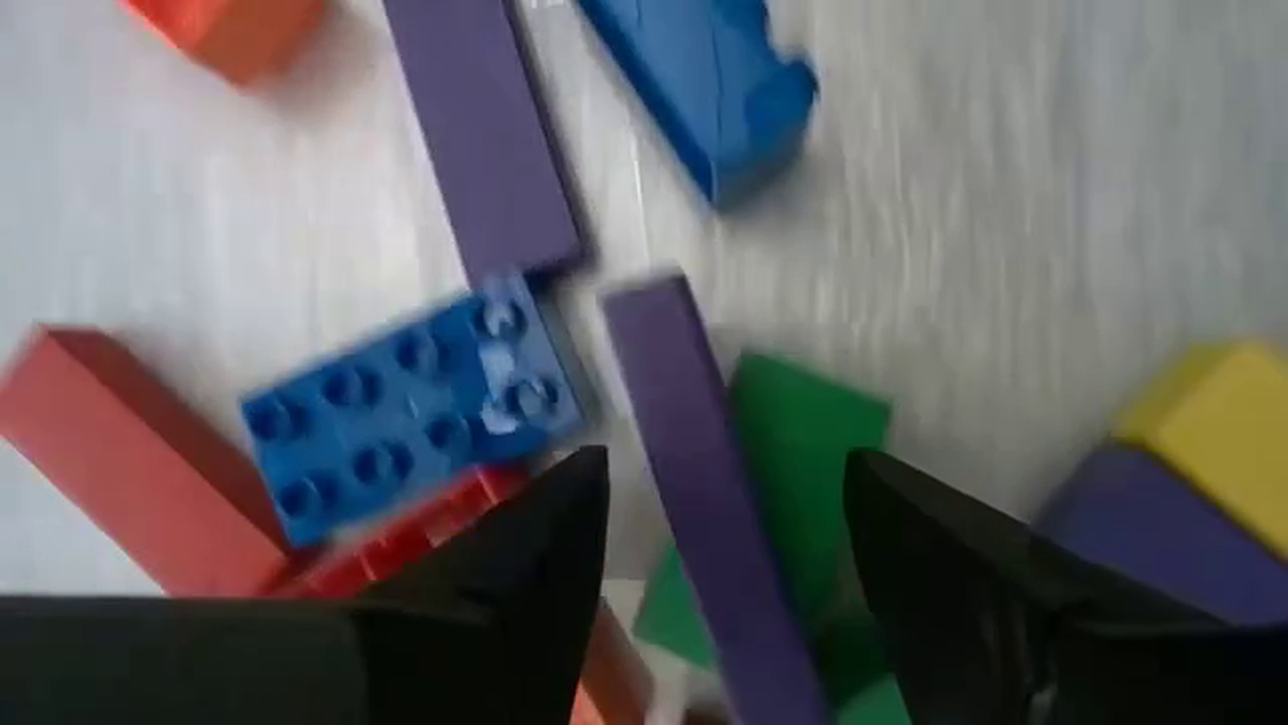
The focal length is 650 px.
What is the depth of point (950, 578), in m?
0.072
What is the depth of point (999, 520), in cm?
7.7
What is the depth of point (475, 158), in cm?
13.0
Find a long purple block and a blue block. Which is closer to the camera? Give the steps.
Long purple block: at (655, 321), depth ~ 10.2 cm
Blue block: at (445, 399), depth ~ 12.3 cm
Depths: 10.2 < 12.3
Closer to the camera: long purple block
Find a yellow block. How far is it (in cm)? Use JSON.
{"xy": [1204, 419], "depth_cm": 11.5}
